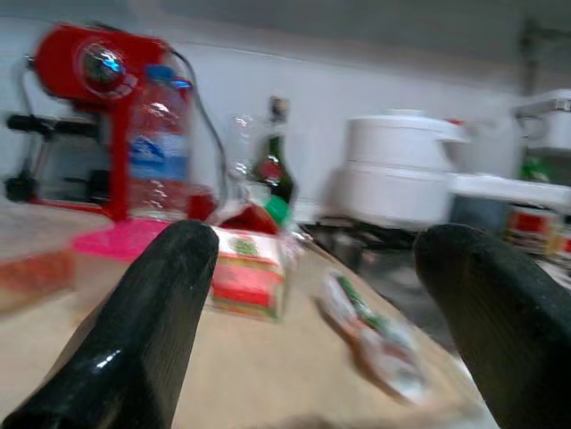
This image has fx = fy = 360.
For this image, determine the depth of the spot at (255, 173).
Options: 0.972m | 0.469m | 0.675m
0.675m
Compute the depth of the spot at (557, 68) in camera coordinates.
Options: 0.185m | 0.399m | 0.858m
0.858m
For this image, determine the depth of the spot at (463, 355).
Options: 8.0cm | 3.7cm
8.0cm
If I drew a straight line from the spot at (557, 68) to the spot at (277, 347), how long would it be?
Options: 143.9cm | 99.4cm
99.4cm
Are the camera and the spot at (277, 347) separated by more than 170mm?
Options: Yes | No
Yes
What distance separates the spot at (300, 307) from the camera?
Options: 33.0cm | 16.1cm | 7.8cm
33.0cm
